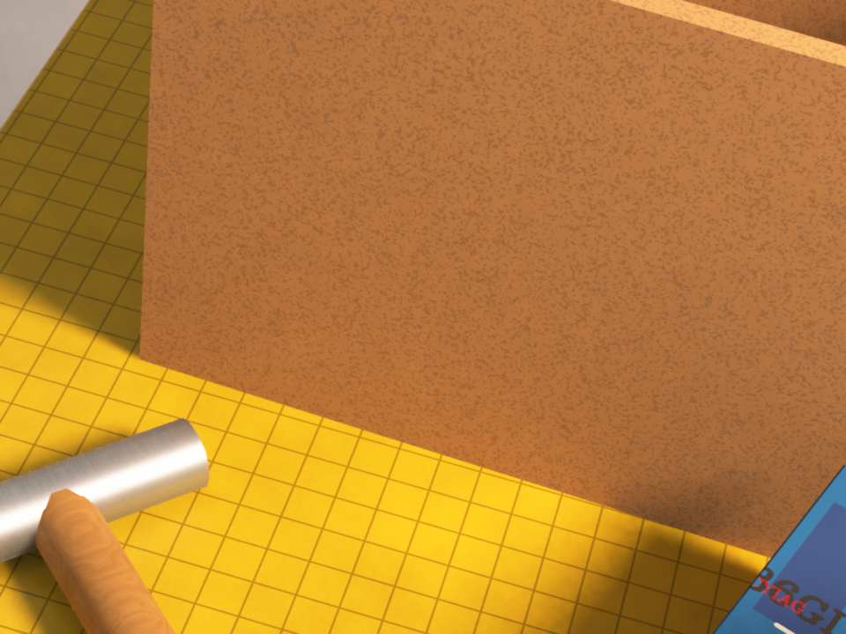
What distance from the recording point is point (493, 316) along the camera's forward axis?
714 mm

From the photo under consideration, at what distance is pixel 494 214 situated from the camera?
68.3 cm

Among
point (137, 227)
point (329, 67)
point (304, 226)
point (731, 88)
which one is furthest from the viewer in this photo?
point (137, 227)

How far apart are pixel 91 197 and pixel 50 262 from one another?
4.3cm

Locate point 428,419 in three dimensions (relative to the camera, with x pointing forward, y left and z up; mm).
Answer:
(759, -2, -39)

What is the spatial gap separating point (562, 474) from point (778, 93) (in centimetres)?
19.7

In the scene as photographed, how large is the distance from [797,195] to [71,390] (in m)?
0.291

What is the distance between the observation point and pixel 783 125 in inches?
24.59

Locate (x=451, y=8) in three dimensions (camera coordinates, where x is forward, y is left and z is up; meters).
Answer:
(0.633, -0.009, 0.097)

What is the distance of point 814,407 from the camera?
697mm

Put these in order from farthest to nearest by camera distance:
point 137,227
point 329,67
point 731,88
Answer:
point 137,227
point 329,67
point 731,88

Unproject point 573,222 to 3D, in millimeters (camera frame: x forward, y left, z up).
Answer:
(675, -50, 32)

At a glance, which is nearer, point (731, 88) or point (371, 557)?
point (731, 88)

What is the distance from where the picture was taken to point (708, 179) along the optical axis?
647 millimetres

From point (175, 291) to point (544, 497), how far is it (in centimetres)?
15.8

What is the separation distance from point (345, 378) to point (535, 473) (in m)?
0.080

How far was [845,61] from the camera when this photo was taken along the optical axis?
60.6 centimetres

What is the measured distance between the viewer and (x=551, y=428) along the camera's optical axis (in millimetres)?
743

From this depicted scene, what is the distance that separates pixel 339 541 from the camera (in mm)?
734

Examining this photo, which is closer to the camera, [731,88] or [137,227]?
[731,88]

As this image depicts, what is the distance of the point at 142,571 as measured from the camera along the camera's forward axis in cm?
71.3

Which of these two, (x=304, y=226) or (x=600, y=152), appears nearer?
(x=600, y=152)

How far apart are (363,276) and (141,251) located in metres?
0.144
